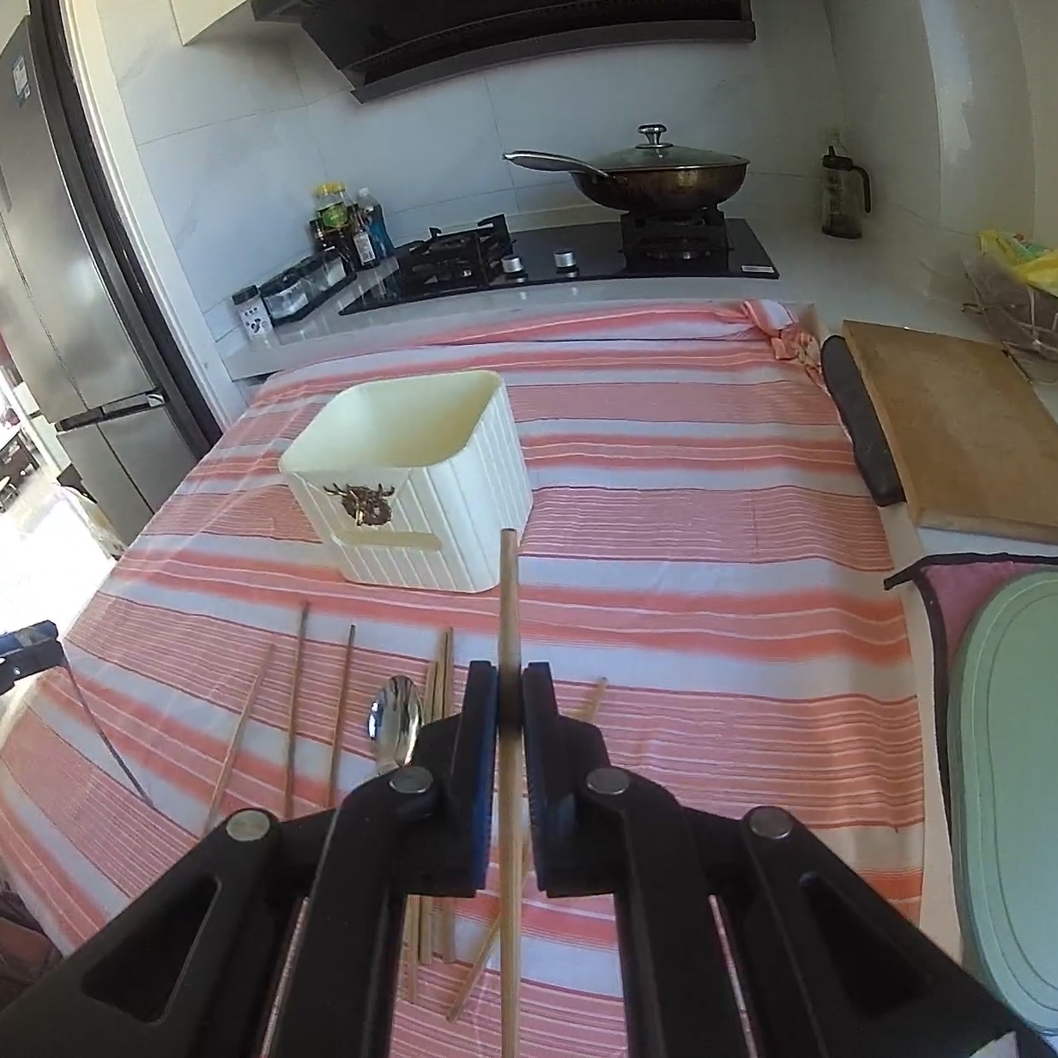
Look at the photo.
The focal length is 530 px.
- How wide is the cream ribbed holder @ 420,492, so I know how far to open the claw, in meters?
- 0.182 meters
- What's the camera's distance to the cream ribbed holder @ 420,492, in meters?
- 0.340 meters
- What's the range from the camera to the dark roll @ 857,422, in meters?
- 0.387 meters
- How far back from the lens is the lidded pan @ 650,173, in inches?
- 25.1 inches
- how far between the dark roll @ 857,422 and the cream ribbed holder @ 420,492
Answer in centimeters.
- 38.0 centimeters
